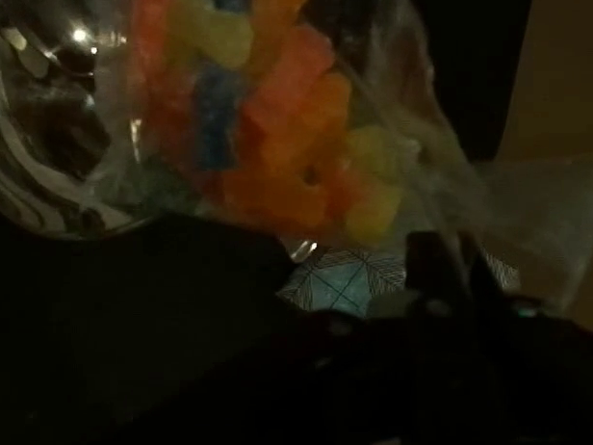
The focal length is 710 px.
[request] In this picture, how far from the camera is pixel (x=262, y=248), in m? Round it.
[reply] 0.46 m.
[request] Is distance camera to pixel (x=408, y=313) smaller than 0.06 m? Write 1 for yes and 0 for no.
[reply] 0
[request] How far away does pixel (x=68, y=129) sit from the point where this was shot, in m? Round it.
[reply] 0.21 m.
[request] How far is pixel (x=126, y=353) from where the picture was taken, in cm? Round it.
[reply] 40 cm.
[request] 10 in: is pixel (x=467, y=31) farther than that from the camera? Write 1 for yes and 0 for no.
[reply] 1
